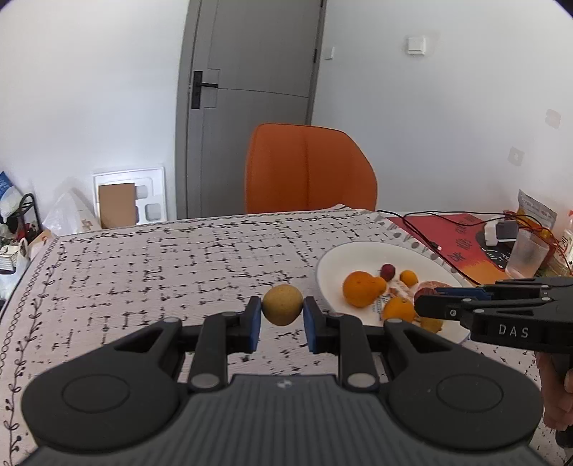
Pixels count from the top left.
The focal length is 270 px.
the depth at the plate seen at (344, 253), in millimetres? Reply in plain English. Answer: The camera is separated from the plate seen at (344, 253) by 352 millimetres.
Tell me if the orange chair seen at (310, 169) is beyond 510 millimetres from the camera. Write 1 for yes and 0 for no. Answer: 1
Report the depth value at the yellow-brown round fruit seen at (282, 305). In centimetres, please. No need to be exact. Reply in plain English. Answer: The depth of the yellow-brown round fruit seen at (282, 305) is 14 centimetres.
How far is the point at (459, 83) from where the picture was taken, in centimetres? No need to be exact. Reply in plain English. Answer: The depth of the point at (459, 83) is 71 centimetres.
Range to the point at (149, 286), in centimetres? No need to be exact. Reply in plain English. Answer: From the viewpoint of this photo, the point at (149, 286) is 29 centimetres away.
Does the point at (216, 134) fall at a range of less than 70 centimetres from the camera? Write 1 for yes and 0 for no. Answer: 0
